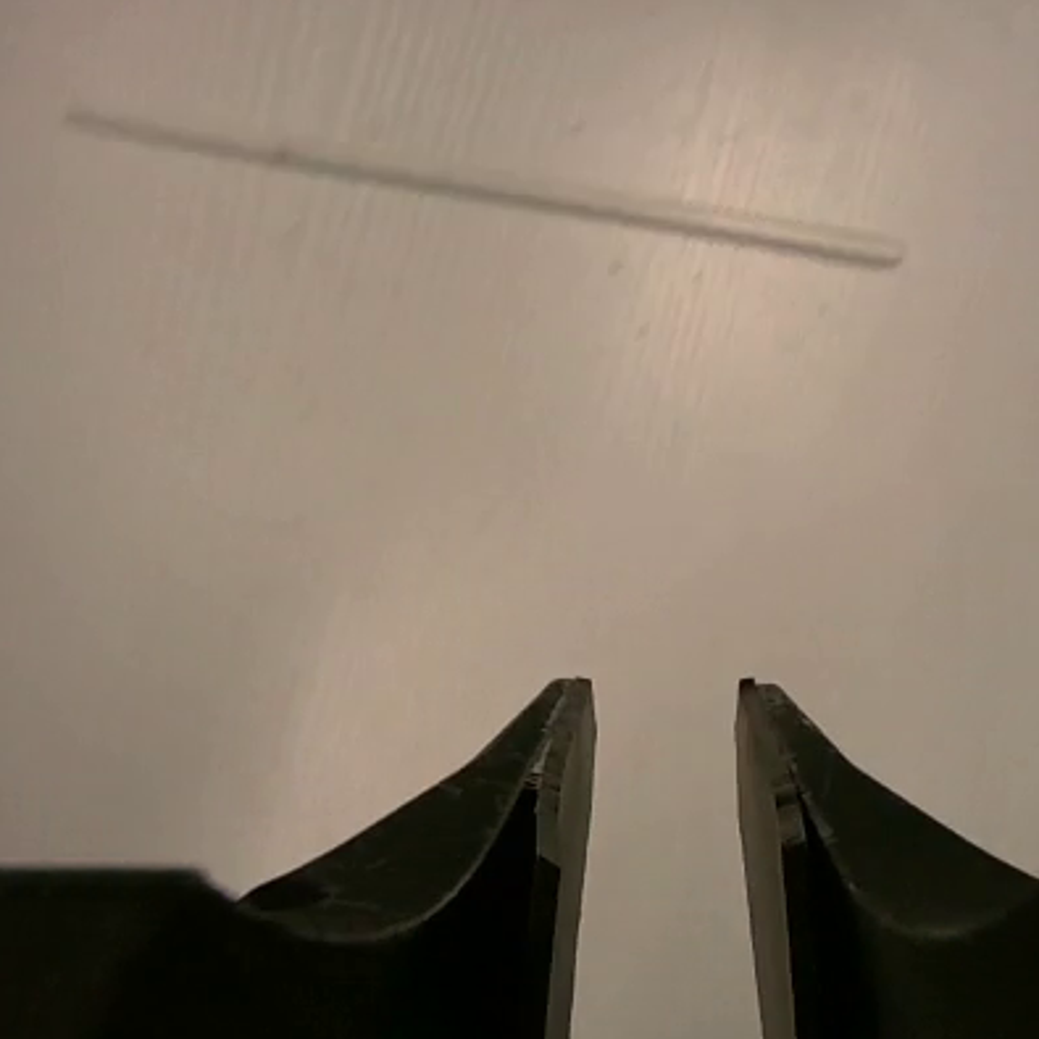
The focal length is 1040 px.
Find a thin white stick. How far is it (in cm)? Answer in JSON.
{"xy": [843, 245], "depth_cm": 32.3}
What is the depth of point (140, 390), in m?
0.27
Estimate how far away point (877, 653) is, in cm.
35.5
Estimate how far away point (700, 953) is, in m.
0.35
